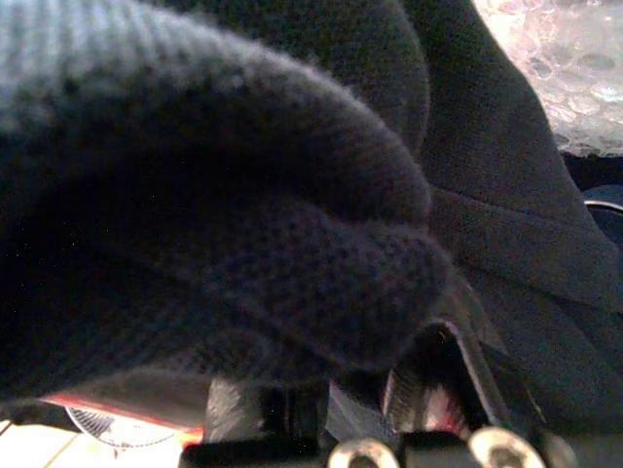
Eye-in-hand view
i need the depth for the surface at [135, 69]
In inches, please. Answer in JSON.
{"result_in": 2.0}
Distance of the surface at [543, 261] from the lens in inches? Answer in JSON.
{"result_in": 4.1}
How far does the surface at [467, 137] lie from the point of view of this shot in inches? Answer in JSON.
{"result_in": 3.4}
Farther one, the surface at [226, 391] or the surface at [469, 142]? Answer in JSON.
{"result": "surface at [469, 142]"}
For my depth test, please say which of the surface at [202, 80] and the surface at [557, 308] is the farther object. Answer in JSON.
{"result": "surface at [557, 308]"}
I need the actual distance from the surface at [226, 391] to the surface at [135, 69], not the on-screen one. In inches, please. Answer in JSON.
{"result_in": 1.9}
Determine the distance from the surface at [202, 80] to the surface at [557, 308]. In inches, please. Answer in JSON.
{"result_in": 4.3}
